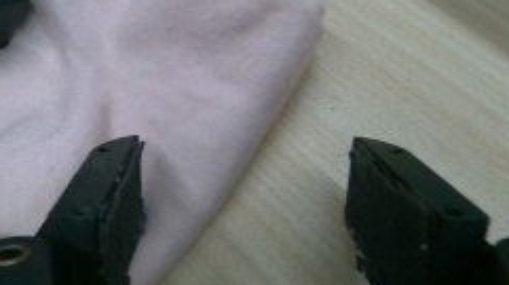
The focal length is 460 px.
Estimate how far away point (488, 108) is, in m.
0.118
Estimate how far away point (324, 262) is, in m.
0.106
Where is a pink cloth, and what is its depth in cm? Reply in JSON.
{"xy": [159, 53], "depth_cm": 9.5}
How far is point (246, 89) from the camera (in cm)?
9.2
